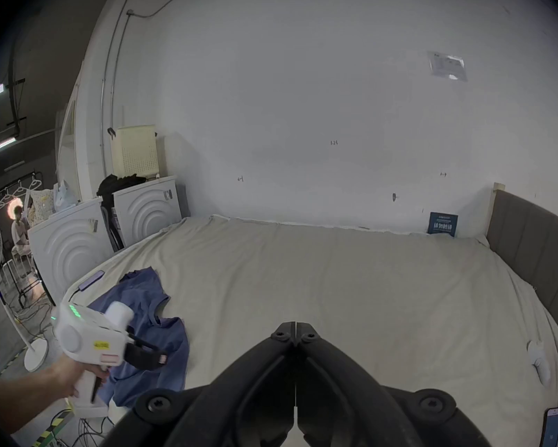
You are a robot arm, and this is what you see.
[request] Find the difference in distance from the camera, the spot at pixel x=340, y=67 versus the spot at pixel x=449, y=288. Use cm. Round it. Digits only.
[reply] 41
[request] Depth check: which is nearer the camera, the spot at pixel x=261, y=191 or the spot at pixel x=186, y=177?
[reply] spot at pixel x=261, y=191
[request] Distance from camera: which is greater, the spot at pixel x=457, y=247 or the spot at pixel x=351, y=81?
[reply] spot at pixel x=351, y=81
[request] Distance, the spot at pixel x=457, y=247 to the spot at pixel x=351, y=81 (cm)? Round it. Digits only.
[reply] 101
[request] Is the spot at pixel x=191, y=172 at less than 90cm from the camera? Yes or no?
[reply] no
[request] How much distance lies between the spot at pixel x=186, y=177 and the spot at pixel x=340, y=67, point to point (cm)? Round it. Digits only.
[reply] 143
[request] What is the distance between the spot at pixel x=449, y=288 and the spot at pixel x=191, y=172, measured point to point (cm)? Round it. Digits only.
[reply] 180
